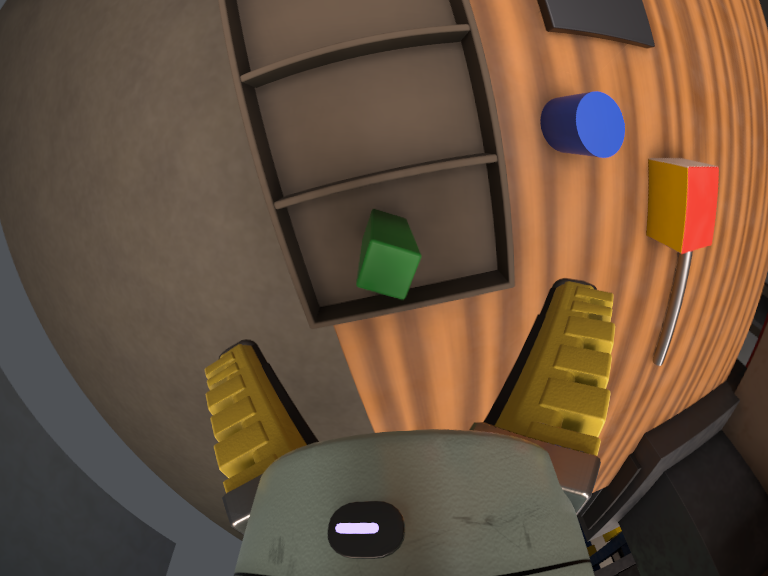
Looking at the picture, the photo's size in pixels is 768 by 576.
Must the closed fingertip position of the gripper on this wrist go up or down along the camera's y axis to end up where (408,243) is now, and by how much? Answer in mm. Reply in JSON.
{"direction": "up", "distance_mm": 48}

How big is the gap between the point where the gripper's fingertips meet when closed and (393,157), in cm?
16.6

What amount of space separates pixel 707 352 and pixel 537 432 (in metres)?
0.702

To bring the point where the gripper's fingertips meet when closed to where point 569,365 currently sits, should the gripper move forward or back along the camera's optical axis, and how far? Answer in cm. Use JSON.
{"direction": "back", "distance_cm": 5.2}

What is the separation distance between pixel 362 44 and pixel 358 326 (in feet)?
0.804

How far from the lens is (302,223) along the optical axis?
0.247 m

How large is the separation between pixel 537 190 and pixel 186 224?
1.304 meters

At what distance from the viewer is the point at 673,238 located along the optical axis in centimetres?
21.5

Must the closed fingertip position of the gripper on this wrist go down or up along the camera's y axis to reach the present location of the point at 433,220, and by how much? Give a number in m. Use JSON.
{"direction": "up", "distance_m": 0.078}

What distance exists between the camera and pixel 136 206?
3.413 feet

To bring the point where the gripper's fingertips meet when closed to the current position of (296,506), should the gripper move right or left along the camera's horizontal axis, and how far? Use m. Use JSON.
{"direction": "left", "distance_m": 0.020}

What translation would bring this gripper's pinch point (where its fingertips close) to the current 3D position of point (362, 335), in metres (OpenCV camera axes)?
(-0.029, 0.026, 0.188)

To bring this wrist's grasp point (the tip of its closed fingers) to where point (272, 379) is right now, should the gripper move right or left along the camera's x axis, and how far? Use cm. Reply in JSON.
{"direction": "left", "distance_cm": 4.4}

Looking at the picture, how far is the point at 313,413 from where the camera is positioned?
5.158 feet

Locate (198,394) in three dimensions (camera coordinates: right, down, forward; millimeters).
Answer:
(-1100, 632, 1523)

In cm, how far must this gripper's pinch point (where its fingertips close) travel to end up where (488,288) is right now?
15.4

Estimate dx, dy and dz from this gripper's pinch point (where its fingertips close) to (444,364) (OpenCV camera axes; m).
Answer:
(0.058, 0.061, 0.208)

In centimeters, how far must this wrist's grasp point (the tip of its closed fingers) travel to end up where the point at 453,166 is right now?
14.5

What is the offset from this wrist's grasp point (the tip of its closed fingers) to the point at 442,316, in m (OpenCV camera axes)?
(0.049, 0.006, 0.181)

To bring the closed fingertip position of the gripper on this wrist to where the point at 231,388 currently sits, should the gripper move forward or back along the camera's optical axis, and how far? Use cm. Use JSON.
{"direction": "back", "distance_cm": 2.9}
